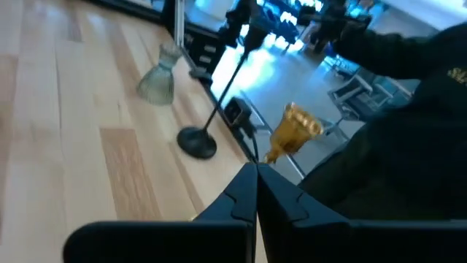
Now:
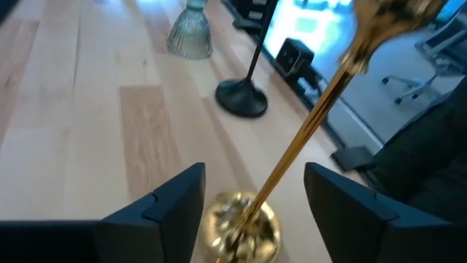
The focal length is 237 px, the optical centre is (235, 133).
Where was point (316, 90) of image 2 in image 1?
[251, 139]
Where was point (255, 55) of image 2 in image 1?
[212, 113]
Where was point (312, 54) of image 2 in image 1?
[250, 111]
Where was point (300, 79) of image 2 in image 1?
[240, 129]
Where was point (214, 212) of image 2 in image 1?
hidden
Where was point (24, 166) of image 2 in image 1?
[30, 196]
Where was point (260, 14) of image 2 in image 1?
[209, 59]
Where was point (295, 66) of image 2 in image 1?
[237, 119]
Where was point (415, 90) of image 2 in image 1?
[328, 128]
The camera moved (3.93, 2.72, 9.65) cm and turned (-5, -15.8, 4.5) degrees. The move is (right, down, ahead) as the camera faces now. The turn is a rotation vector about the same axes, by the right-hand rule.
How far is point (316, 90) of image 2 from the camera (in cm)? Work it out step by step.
Same point in image 1: (251, 139)
Lens distortion: small
Corrected for the turn = (251, 139) rotated by (5, 15.8, -4.5) degrees = (319, 114)
Disparity in y = 114 - 90 = 24 px
Pixels from centre = 114 - 133 = -19 px
Depth = (focal length * move down - pixels from centre * move ahead) / disparity = (237 * 2.72 - (-19) * 9.65) / 24 = (644.64 - (-183.35)) / 24 = 827.99 / 24 = 34.5 cm
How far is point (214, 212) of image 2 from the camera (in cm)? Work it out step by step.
Same point in image 1: hidden, so can't triangulate
Depth by eye: about 19.0 cm
